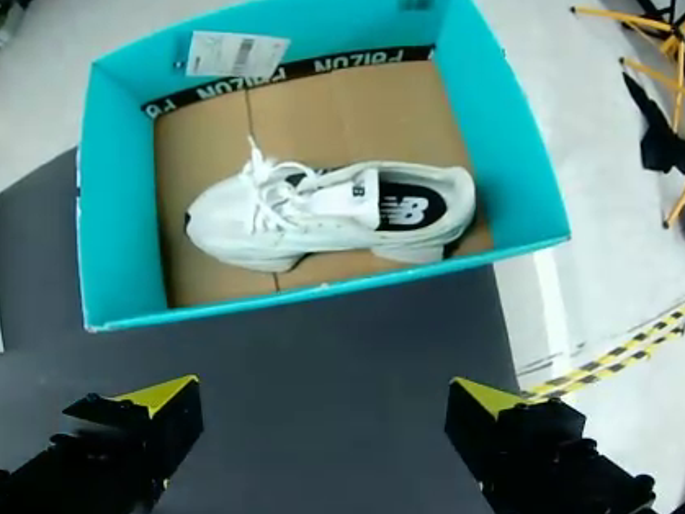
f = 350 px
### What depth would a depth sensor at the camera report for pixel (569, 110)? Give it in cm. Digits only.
122.3

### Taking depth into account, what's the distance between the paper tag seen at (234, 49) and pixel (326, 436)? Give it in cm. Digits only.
44.9

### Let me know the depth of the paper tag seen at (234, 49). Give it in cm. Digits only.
32.0

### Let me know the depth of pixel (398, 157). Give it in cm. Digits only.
39.1

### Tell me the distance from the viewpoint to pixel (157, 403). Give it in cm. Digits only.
7.8

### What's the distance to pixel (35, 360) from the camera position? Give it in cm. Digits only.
37.5

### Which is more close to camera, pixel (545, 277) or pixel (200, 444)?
pixel (200, 444)

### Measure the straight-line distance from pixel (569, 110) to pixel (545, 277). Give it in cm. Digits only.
78.8

